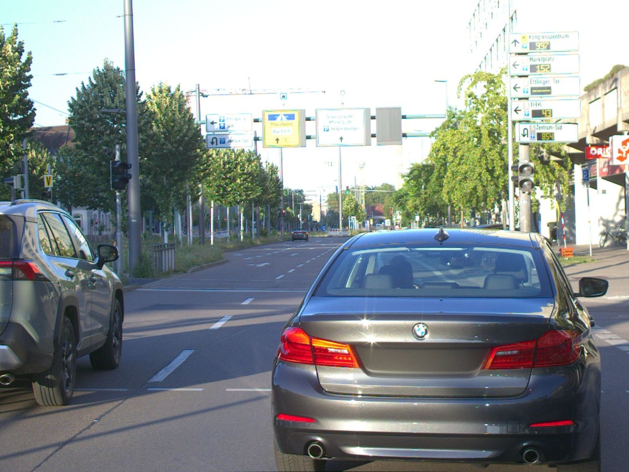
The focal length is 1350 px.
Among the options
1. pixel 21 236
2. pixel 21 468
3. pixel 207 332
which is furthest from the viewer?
pixel 207 332

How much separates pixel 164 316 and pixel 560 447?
50.8 ft

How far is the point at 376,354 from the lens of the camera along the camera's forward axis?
24.2ft

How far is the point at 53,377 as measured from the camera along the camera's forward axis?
33.9ft

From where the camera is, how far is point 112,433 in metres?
9.61

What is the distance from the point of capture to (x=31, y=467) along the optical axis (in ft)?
27.3

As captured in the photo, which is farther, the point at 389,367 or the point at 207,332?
the point at 207,332

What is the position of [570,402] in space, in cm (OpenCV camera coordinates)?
(125, 81, 656)

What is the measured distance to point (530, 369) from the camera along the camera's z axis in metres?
6.60

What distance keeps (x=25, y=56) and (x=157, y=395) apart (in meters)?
17.5

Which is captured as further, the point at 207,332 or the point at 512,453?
the point at 207,332

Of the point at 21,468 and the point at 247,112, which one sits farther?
the point at 247,112

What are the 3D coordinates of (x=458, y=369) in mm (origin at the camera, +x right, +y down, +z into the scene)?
(726, 664, 6765)

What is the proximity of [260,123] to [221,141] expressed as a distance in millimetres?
2188

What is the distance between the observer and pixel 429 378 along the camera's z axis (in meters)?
6.66

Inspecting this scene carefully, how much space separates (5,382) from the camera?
10242 millimetres

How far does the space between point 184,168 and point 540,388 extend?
4935 centimetres

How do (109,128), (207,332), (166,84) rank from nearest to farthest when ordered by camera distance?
(207,332), (109,128), (166,84)

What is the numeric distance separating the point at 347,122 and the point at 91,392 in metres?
56.7

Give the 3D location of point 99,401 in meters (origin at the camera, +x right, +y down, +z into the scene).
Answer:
(-1.81, 1.39, 11.38)

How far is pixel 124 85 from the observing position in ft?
148

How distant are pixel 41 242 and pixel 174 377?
113 inches

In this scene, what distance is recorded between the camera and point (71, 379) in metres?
10.7
